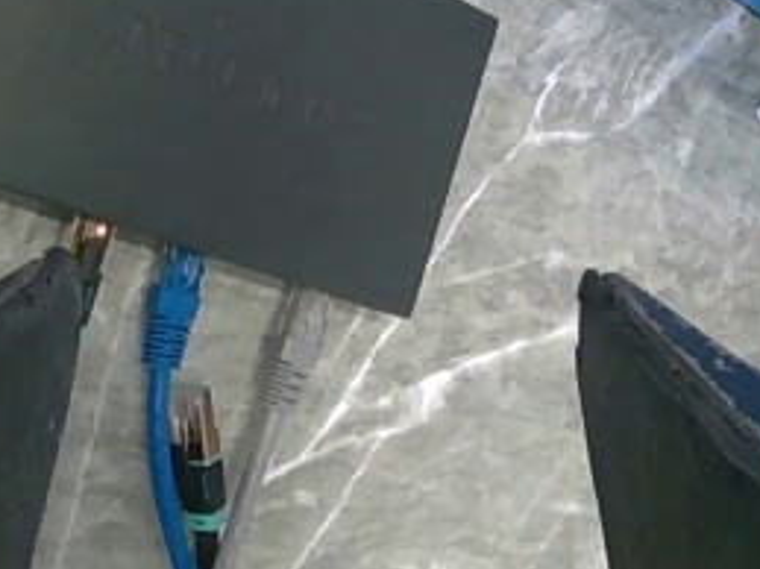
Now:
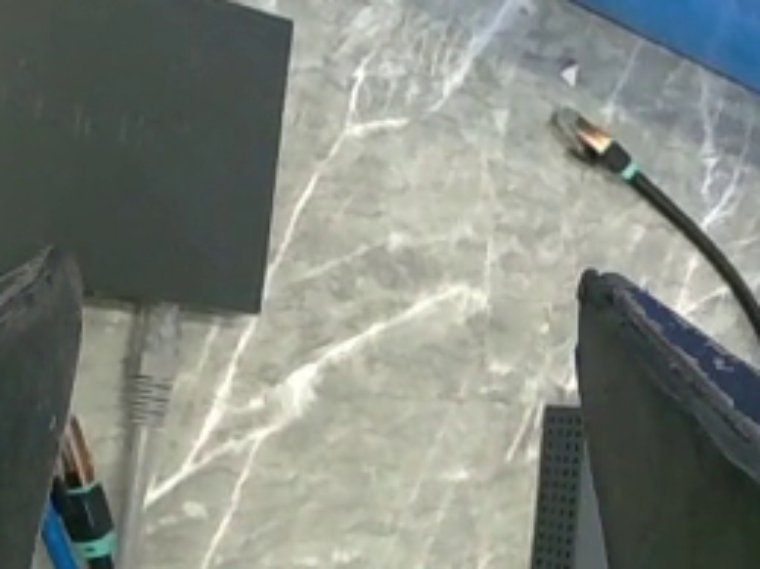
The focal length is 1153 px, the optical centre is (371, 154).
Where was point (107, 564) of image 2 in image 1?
[213, 539]
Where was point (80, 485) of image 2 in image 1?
[202, 457]
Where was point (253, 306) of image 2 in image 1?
[405, 307]
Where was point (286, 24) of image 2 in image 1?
[491, 22]
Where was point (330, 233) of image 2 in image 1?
[490, 240]
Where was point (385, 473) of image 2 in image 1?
[498, 493]
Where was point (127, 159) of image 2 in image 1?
[308, 139]
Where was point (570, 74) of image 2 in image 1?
out of view
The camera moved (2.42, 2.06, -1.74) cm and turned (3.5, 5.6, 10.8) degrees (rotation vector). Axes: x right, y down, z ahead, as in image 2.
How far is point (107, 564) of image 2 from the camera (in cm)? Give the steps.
In image 1: (213, 539)
Lens distortion: small
Without the rotation = (213, 539) rotated by (-3.5, -5.6, -10.8) degrees = (177, 660)
Shift in y = 660 - 564 = 96 px
Pixels from centre = 660 - 154 = 506 px
Depth = (focal length * move down - pixels from centre * move ahead) / shift = (1153 * 2.06 - 506 * (-1.74)) / 96 = (2375.18 - (-880.44)) / 96 = 3255.62 / 96 = 33.9 cm
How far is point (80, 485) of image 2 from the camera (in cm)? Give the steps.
In image 1: (202, 457)
Lens distortion: small
Without the rotation = (202, 457) rotated by (-3.5, -5.6, -10.8) degrees = (150, 578)
Shift in y = 578 - 485 = 93 px
Pixels from centre = 578 - 154 = 424 px
Depth = (focal length * move down - pixels from centre * move ahead) / shift = (1153 * 2.06 - 424 * (-1.74)) / 93 = (2375.18 - (-737.76)) / 93 = 3112.94 / 93 = 33.5 cm
